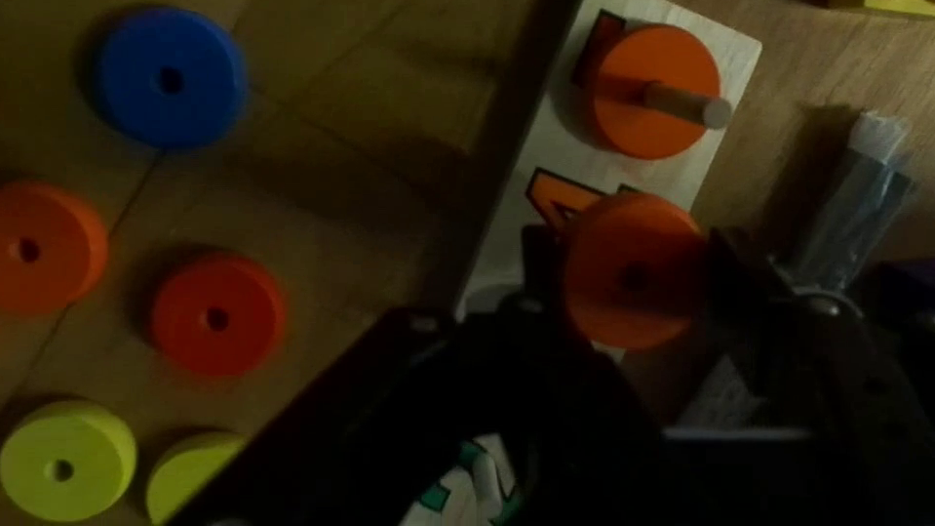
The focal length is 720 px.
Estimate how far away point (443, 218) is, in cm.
22.0
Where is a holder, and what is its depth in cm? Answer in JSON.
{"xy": [737, 49], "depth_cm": 21.1}
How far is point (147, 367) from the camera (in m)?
0.221
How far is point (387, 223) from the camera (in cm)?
21.9
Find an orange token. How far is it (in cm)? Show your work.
Pixel: (639, 244)
Edge pixels: (622, 348), (640, 193)
Apparent size = sqrt((640 - 622)^2 + (348 - 193)^2) = 156 px
Real size ≈ 3.6 cm
Depth = focal length * real size / apparent size = 720 * 3.6 / 156 = 16.6 cm
